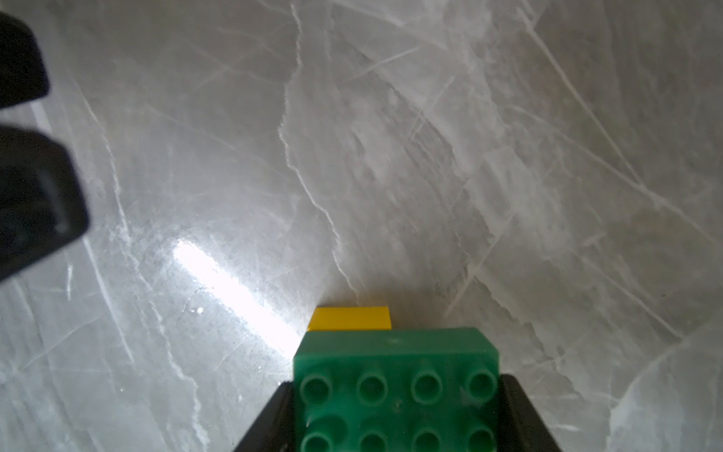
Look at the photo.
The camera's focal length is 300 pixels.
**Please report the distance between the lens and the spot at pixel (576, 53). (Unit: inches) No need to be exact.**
From the lens, the spot at pixel (576, 53) is about 5 in away.

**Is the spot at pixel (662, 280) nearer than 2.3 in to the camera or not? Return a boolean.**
false

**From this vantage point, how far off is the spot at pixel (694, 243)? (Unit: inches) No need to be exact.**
Seen from the camera, the spot at pixel (694, 243) lies at a depth of 5 in.

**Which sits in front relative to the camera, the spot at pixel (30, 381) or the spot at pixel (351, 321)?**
Checking the spot at pixel (30, 381) against the spot at pixel (351, 321), the one with less depth is the spot at pixel (351, 321).

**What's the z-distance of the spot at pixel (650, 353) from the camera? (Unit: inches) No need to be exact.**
The spot at pixel (650, 353) sits 5 in from the camera.

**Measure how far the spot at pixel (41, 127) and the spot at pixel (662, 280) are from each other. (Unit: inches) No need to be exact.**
The spot at pixel (662, 280) lies at a distance from the spot at pixel (41, 127) of about 10 in.

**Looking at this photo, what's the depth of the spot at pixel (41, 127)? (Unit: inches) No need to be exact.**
The distance between the lens and the spot at pixel (41, 127) is 5 in.

